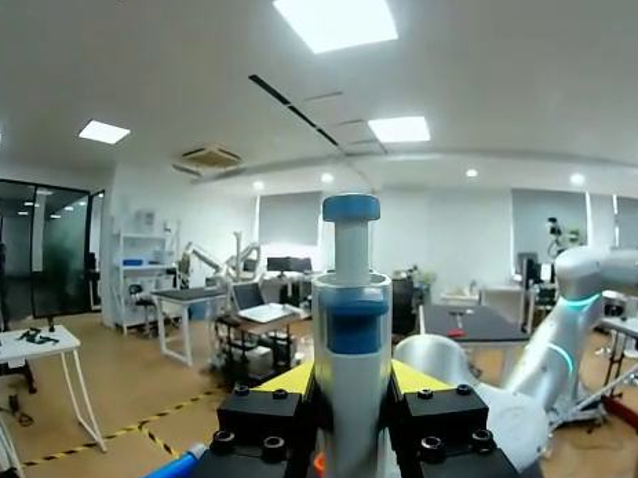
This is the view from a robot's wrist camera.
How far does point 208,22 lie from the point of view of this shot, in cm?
139.0 cm
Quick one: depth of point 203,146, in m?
3.641 m
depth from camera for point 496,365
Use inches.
103.0 in
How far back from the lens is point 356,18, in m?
1.333 m
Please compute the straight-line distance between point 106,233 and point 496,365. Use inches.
229.0 in
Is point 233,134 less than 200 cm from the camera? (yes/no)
no
